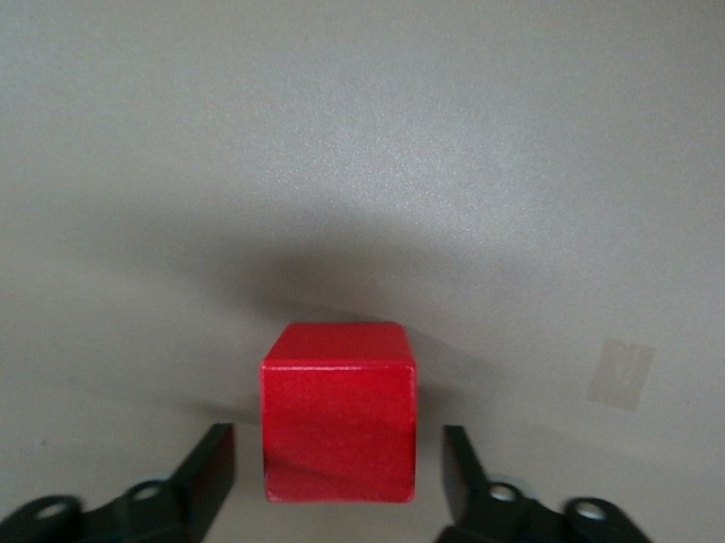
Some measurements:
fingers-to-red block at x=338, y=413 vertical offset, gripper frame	Up by 2.0 centimeters
